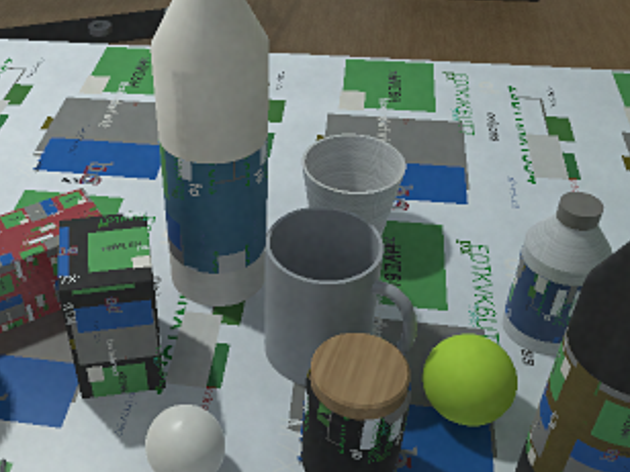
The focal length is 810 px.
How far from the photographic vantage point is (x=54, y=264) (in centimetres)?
66.0

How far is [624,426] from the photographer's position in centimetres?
48.6

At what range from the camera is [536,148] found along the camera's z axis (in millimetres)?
915

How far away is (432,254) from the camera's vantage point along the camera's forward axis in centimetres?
77.6

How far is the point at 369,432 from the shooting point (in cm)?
51.8

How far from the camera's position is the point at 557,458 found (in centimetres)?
53.2

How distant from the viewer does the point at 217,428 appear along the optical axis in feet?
1.837

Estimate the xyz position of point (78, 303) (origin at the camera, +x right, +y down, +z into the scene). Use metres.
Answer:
(-0.167, 0.048, 0.556)

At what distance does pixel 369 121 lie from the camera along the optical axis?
3.096ft

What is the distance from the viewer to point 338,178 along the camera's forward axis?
790mm
